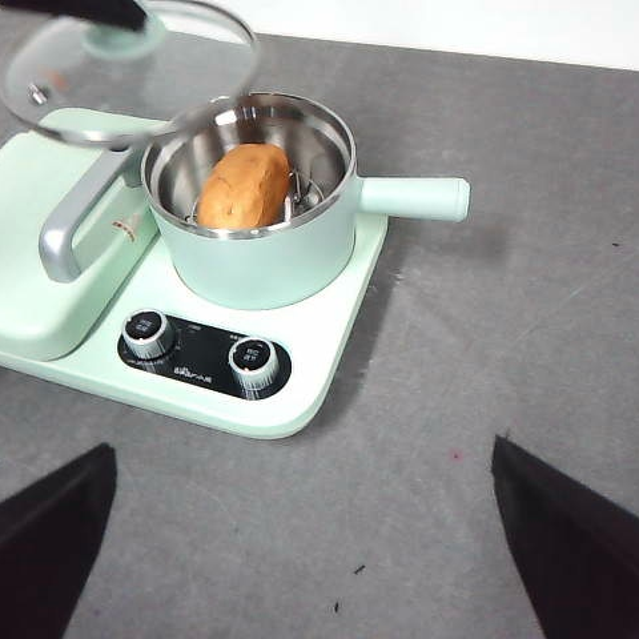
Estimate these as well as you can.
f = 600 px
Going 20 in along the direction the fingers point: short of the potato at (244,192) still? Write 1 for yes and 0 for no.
0
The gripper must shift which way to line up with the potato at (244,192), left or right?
left
